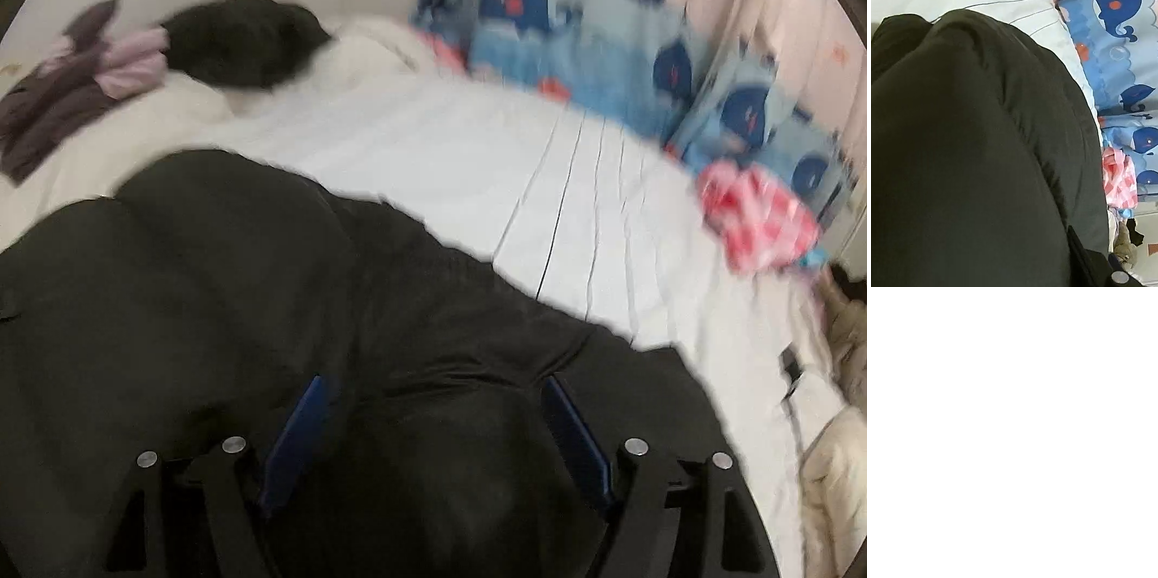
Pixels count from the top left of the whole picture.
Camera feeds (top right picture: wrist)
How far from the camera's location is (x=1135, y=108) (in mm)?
1288

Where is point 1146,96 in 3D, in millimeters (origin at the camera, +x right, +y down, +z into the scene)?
(752, -289, 1209)

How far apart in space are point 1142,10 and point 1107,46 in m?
0.277

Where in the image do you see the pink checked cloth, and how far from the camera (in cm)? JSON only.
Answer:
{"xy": [1119, 181], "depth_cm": 107.4}

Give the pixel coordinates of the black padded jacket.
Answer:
[934,209]

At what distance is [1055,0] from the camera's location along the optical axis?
0.958 metres

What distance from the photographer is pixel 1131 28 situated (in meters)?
0.979

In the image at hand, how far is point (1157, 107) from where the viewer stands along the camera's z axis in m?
1.231

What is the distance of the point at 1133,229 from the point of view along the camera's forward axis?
166.8cm

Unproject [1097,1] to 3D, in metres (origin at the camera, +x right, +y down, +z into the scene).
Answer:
(0.387, -0.667, 0.925)

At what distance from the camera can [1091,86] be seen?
124.6 centimetres

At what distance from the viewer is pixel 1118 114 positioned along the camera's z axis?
133.9 centimetres

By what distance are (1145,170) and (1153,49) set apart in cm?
78.8

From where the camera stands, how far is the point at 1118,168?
1064 millimetres

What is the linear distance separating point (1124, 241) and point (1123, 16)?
1.129 m
